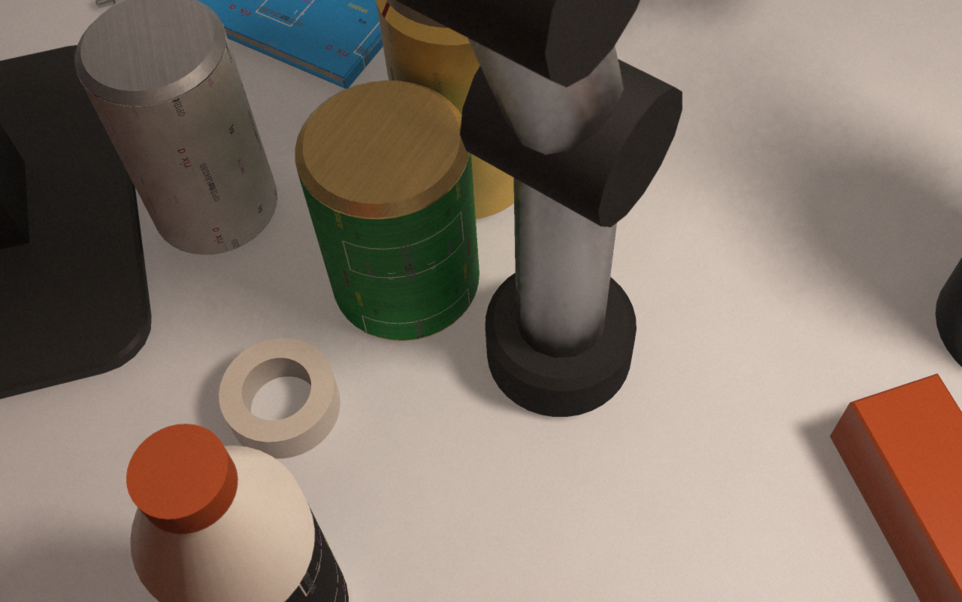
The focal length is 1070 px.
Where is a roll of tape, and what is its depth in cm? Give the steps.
Pixel: (267, 369)
Edges: (254, 345), (306, 450)
Apparent size = sqrt((306 - 254)**2 + (450 - 345)**2) = 117 px
Physical size ~ 5.6 cm
Distance = focal length * physical size / apparent size = 1070 * 5.6 / 117 = 51.2 cm
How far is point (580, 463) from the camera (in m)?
0.48
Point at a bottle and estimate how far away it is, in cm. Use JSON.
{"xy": [224, 524], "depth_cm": 32.6}
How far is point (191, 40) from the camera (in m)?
0.46
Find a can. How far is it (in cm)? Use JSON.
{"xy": [392, 207], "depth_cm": 42.9}
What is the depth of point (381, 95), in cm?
45.8
